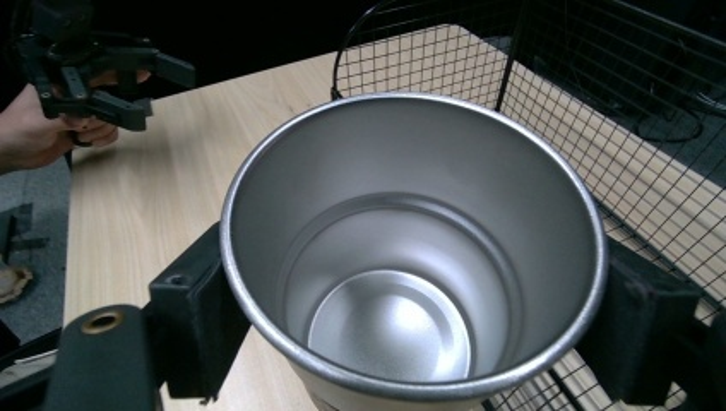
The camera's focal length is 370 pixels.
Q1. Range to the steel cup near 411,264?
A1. 12.5 centimetres.

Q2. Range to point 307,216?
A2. 10.0 centimetres.

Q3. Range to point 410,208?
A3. 11.4 centimetres.

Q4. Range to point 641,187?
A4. 37.1 centimetres.

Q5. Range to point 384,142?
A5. 9.9 centimetres.

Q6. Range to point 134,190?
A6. 39.7 centimetres.

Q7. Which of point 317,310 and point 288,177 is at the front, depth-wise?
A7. Point 288,177.

